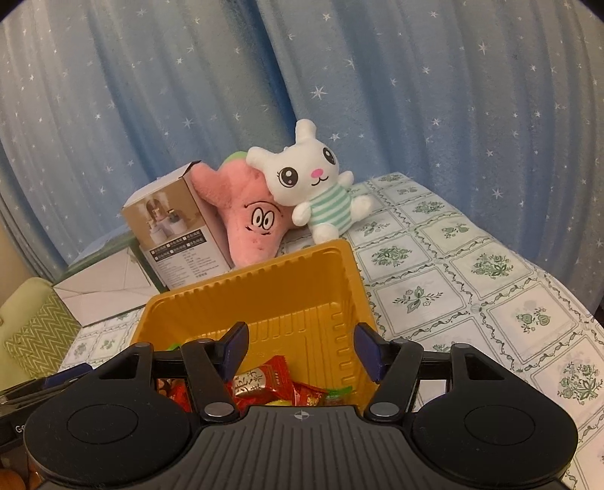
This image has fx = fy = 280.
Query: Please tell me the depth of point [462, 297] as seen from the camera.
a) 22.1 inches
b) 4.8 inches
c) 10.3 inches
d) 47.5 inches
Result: c)
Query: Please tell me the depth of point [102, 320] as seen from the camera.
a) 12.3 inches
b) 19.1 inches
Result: b)
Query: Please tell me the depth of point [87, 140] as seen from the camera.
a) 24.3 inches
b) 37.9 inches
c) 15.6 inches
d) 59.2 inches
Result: a)
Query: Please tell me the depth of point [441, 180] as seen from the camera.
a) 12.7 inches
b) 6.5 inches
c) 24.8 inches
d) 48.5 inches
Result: c)
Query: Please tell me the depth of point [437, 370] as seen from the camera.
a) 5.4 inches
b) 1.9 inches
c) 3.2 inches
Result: c)
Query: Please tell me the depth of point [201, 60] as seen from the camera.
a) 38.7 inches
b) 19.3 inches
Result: b)
